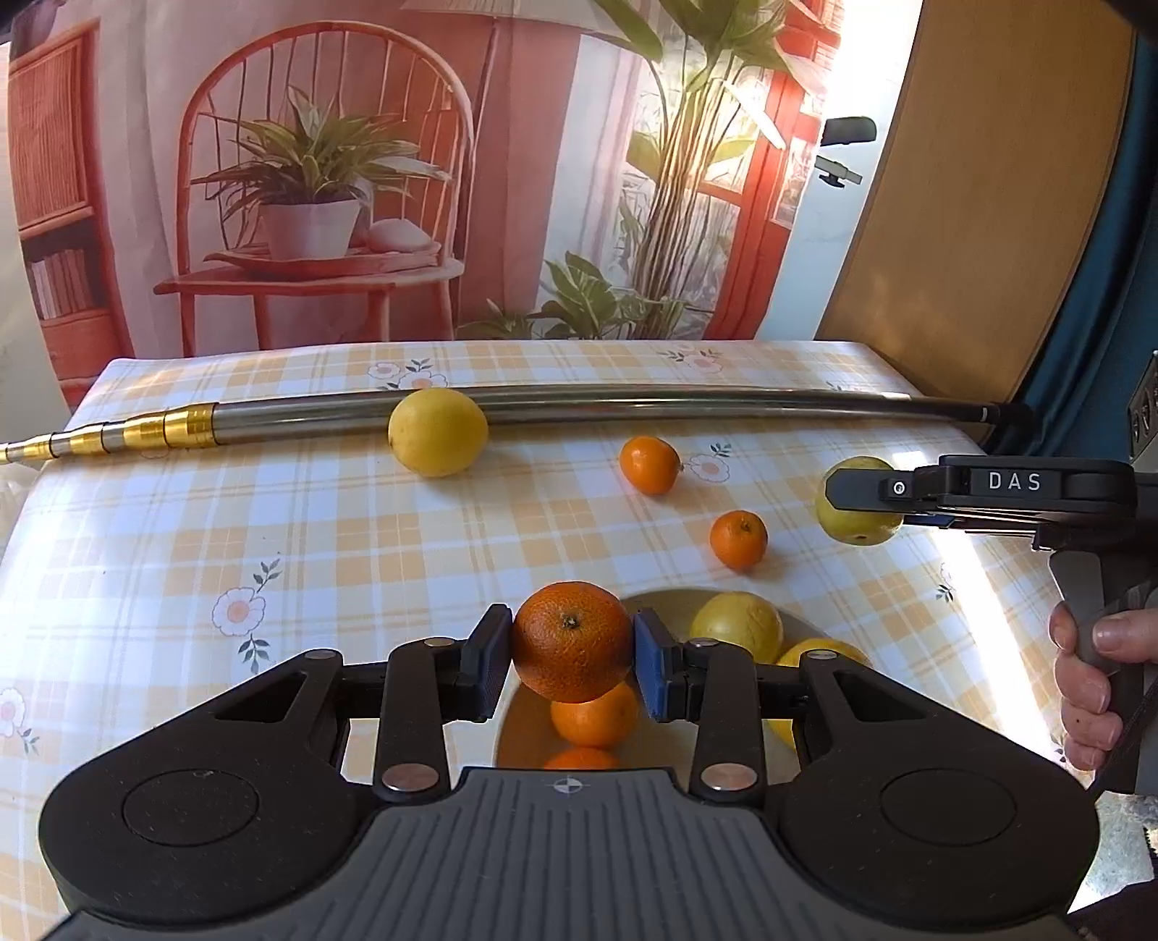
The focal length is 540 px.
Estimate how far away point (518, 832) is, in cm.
5.1
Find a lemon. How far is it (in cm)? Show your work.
Location: (436, 433)
Edges: (402, 400), (471, 463)
Apparent size = sqrt((471 - 402)^2 + (463 - 400)^2) = 93 px
Real size: about 5.7 cm
Distance = focal length * real size / apparent size = 540 * 5.7 / 93 = 33.1 cm
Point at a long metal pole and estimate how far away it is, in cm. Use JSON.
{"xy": [347, 413], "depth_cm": 33.9}
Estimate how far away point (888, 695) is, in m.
0.08
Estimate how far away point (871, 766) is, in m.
0.06
